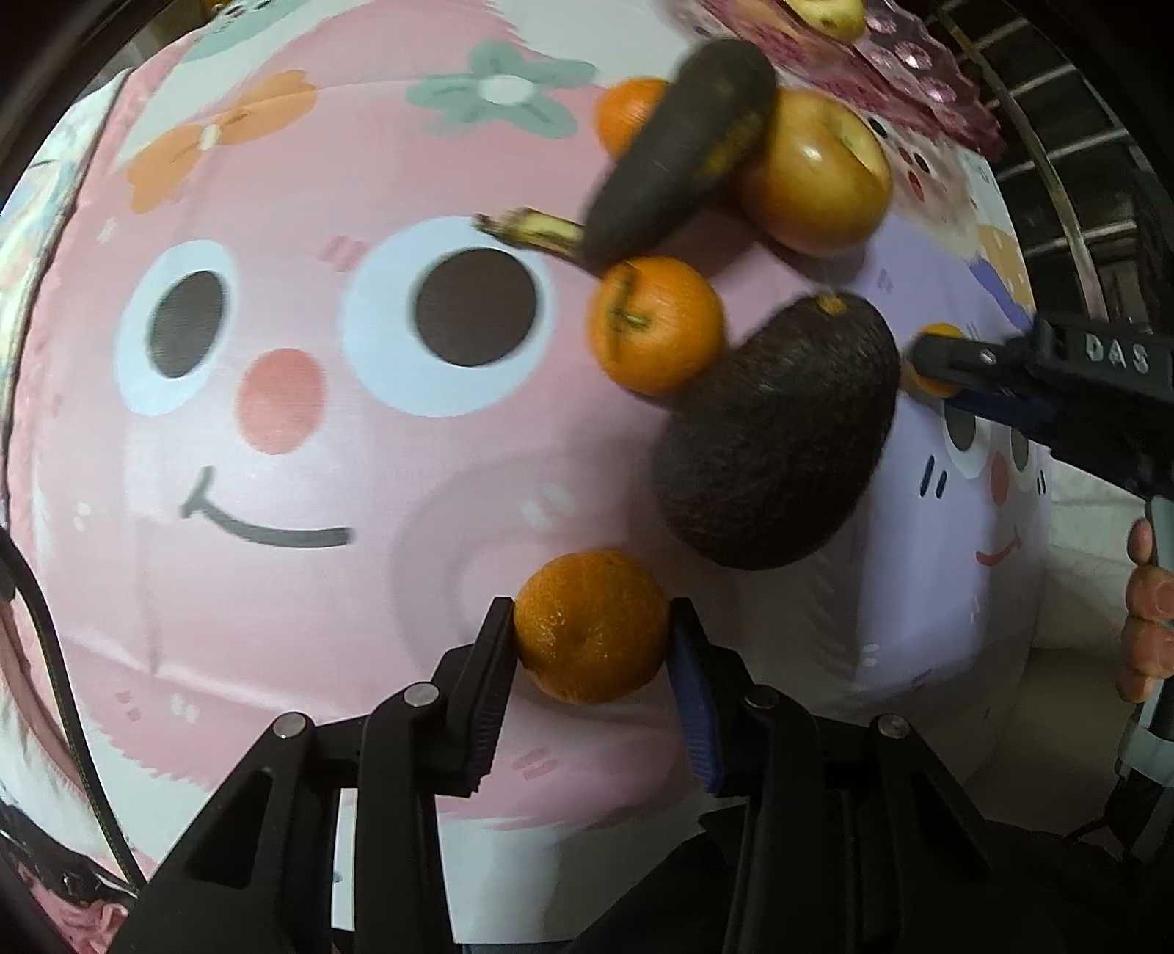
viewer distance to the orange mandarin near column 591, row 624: 0.093 meters
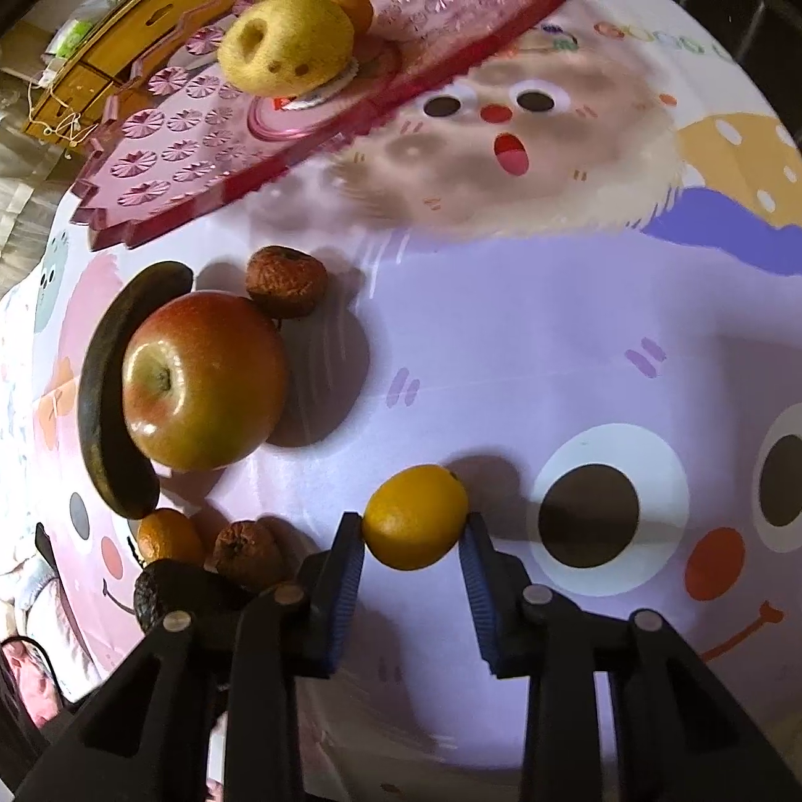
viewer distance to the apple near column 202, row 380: 0.105 meters
